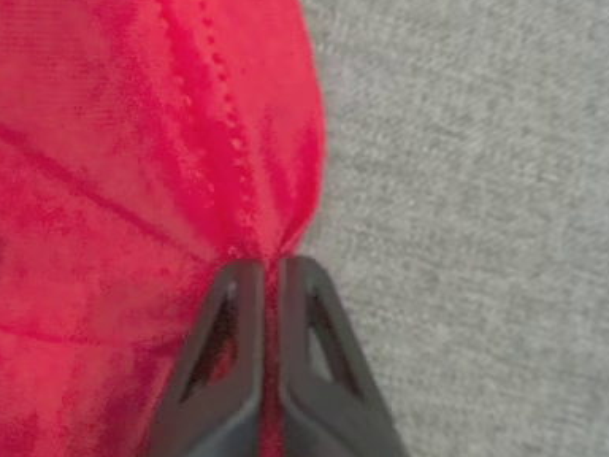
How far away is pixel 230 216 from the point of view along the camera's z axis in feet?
0.31

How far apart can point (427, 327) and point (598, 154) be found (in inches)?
1.37

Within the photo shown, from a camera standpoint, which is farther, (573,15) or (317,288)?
(573,15)

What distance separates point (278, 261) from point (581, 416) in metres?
0.04

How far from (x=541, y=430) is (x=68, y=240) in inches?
2.51

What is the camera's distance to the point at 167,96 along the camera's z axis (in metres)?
0.10

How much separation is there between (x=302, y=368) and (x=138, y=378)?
0.02 metres

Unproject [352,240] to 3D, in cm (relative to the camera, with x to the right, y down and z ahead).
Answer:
(0.6, 0.2, 10.0)

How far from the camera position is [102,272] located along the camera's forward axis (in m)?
0.09

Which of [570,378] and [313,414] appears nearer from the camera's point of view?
[313,414]

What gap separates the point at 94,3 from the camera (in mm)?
96

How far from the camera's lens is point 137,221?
9.4cm

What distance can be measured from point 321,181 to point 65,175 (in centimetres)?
3.2

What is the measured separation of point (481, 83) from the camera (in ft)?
0.35

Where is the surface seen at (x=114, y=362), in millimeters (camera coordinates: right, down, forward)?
(-22, 16, 91)

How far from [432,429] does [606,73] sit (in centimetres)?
5.5

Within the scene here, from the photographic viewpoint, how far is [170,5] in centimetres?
9.7

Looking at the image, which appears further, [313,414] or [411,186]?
[411,186]

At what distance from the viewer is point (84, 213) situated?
3.63 inches

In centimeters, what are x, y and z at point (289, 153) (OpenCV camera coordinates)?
(-0.2, -0.9, 9.8)

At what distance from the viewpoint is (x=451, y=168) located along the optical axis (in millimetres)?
105
